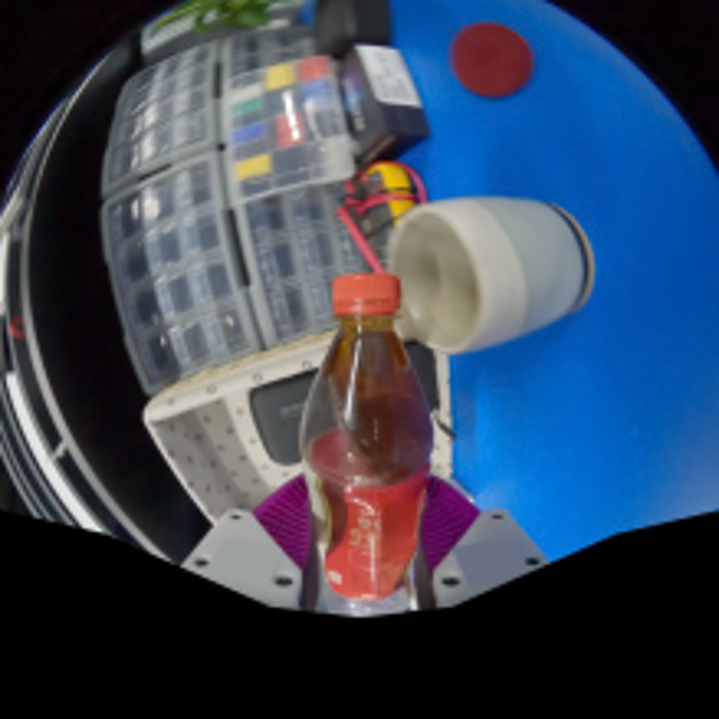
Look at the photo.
Length of the straight line joining the white cup at (490, 267) and the bottle at (369, 435)? Give it in cm. 7.6 centimetres.
how about the spot at pixel (490, 132), is it farther than 8 centimetres from the camera Yes.
The spot at pixel (582, 480) is further than the bottle at (369, 435) by how much? Give it in cm. 7.2 centimetres.
Identify whichever of the spot at pixel (251, 336) and the white cup at (490, 267) lies farther from the camera. The spot at pixel (251, 336).
Which is the far one, the spot at pixel (408, 467) or the spot at pixel (247, 359)? The spot at pixel (247, 359).
Between the spot at pixel (224, 251) and the spot at pixel (408, 467), how far is it? Give it in cm. 31.3 centimetres.
